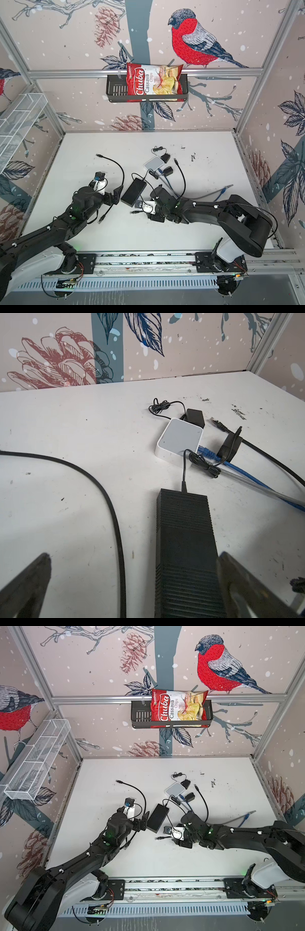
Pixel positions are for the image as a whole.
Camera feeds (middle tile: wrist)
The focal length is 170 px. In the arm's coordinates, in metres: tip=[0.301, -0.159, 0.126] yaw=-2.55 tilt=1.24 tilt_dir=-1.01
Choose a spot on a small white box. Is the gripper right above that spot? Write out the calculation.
Small white box: pixel (179, 439)
Going straight down, the gripper lands at: (120, 598)
Error right in the picture ≈ 0.099 m
Error up in the picture ≈ 0.223 m
Picture right, in the arm's axes = (cos(yaw), sin(yaw)) = (cos(-2.55), sin(-2.55)) = (-0.830, -0.558)
Picture up, in the arm's axes = (-sin(yaw), cos(yaw)) = (0.558, -0.830)
Move = error right * picture right + error up * picture up = 0.099 * (-0.830, -0.558) + 0.223 * (0.558, -0.830) = (0.042, -0.240) m
Goal = tip + move = (0.301, -0.159) + (0.042, -0.240) = (0.343, -0.399) m
Distance to move = sqrt(0.042^2 + (-0.240)^2) = 0.244 m
Lined up (within 0.02 m)? 0.244 >= 0.02, so no
